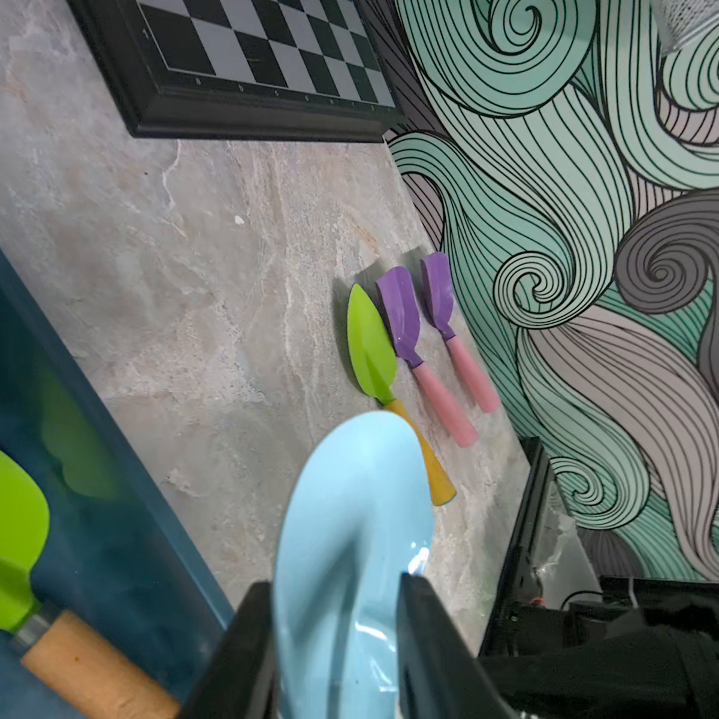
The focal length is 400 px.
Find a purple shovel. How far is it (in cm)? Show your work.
Pixel: (398, 295)
Endpoints: (385, 273), (459, 446)
Span in pixels = √((459 - 385)² + (446 - 273)²) = 188 px
Real span ≈ 19.6 cm
Depth = focal length · real span / span in pixels = 400 · 19.6 / 188 = 41.7 cm
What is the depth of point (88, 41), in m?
0.262
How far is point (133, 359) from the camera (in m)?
0.234
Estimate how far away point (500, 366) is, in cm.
66.4
